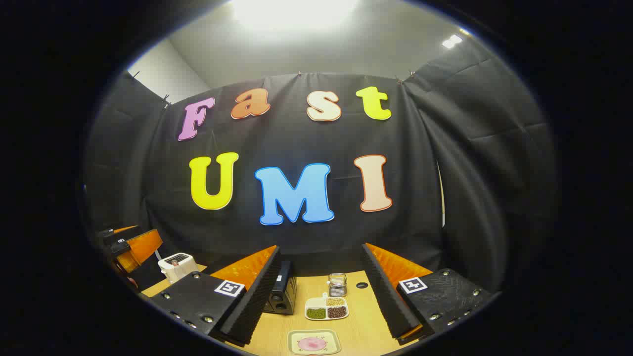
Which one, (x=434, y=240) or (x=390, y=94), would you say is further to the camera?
(x=390, y=94)

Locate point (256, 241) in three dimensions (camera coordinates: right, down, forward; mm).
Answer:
(-293, 326, 664)

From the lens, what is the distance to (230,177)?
2.216 feet

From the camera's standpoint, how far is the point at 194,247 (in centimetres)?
59.9

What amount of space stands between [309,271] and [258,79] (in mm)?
1294

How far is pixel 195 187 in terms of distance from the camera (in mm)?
654

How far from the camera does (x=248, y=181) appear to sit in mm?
680

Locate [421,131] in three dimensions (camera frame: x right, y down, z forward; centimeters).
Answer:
(56.5, -30.6, 68.4)

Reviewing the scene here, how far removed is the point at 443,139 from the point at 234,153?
3.446 ft

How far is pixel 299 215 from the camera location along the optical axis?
26.71 inches

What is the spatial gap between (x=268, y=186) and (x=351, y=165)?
388mm

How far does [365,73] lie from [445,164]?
0.847 meters

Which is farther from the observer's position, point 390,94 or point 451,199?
point 390,94

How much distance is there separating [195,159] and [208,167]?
0.114m

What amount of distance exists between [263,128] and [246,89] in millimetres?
391

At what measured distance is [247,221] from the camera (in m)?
0.667

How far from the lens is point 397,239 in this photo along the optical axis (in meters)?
0.681

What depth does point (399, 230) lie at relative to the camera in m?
0.684

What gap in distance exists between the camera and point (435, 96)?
55.5 centimetres

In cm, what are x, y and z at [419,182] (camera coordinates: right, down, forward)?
(50.6, 0.5, 67.3)
